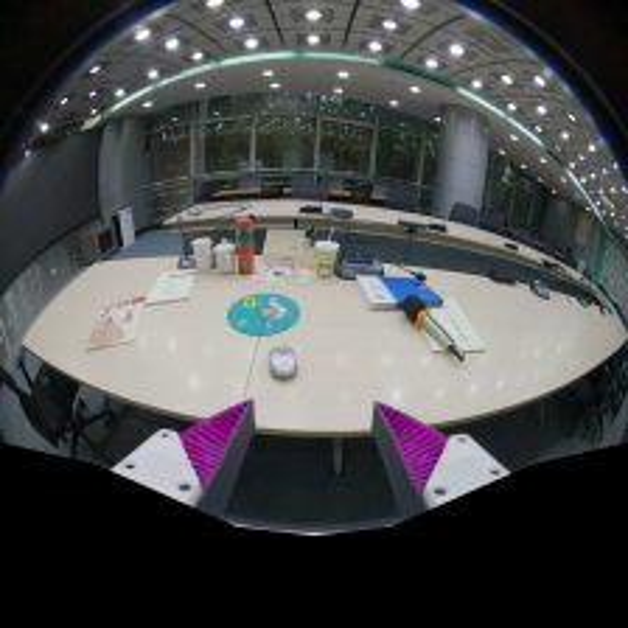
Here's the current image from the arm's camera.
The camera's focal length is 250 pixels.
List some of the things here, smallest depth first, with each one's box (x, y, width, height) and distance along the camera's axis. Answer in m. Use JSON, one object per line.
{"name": "silver computer mouse", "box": [269, 348, 28, 30], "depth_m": 0.541}
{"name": "white paper booklet", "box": [87, 297, 59, 53], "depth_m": 0.623}
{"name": "black microphone", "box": [401, 294, 64, 68], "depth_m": 0.703}
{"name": "teal round mouse pad", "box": [227, 294, 73, 42], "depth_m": 0.716}
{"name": "white paper booklet", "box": [426, 297, 59, 56], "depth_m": 0.773}
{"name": "white paper booklet", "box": [146, 272, 50, 34], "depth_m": 0.836}
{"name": "blue book", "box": [378, 278, 65, 28], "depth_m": 0.877}
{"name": "white green cup", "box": [314, 241, 25, 37], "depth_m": 0.880}
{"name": "white bottle", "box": [213, 238, 22, 37], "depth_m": 0.882}
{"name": "red bottle", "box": [235, 219, 20, 56], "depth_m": 0.887}
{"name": "round concrete column", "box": [432, 104, 56, 115], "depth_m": 2.705}
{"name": "black chair", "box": [292, 182, 36, 20], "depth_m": 3.150}
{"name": "black chair", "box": [449, 202, 30, 25], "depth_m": 3.173}
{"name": "black chair", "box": [348, 182, 25, 23], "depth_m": 3.176}
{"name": "black chair", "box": [477, 213, 30, 22], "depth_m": 3.213}
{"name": "black chair", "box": [384, 185, 34, 28], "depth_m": 3.432}
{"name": "black chair", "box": [196, 179, 28, 23], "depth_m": 3.843}

